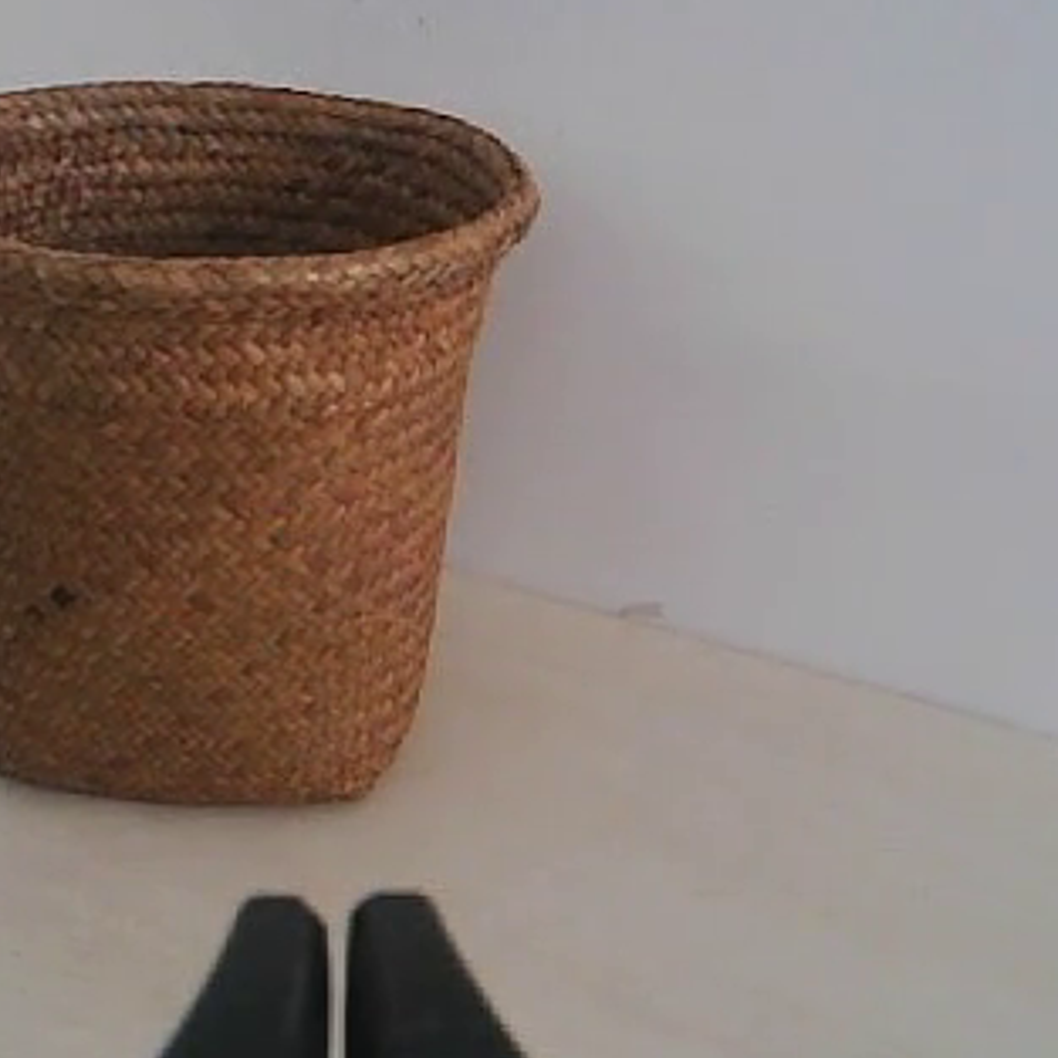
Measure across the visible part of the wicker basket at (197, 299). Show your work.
Actual span ≈ 30.9 cm
Opposite edges: (187, 86), (187, 799)
Span in the image = 799 − 86 = 713 px
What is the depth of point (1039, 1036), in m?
0.568
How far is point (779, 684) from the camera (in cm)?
75.4
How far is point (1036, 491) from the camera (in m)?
0.674
